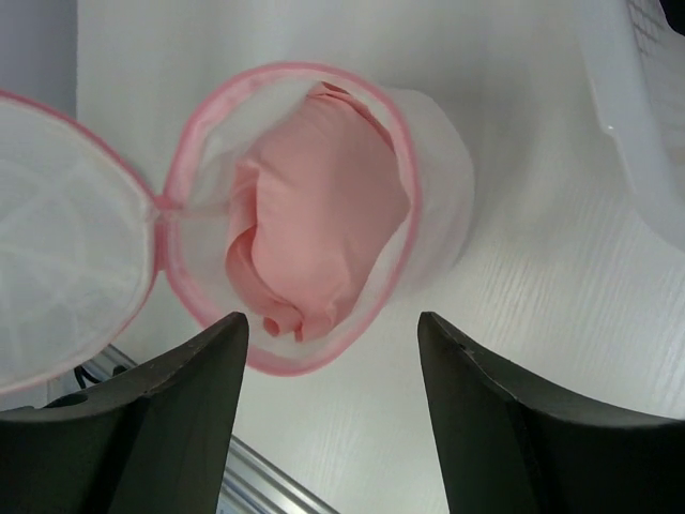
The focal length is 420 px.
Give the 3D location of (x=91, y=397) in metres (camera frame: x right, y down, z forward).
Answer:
(-0.044, 0.024, 0.073)

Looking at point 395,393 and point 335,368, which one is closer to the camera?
point 395,393

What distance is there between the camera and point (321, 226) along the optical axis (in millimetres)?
256

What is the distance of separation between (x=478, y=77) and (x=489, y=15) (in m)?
0.039

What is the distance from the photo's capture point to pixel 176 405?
83 mm

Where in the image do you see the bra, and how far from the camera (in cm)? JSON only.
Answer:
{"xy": [316, 214], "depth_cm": 25.6}

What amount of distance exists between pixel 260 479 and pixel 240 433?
0.183ft

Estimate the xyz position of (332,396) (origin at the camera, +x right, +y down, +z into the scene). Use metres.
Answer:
(-0.010, 0.129, 0.397)

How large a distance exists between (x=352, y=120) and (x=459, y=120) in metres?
0.090

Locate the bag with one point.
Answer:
(434, 205)

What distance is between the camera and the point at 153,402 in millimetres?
73

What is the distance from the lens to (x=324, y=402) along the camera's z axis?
40.3 cm

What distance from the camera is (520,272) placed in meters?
0.289

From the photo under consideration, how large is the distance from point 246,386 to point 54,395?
0.497m

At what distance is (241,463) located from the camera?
1.596 ft

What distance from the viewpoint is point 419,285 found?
332mm

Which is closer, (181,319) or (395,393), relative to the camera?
(395,393)

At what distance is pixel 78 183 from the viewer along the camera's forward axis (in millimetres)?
208

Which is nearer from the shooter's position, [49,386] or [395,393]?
[395,393]
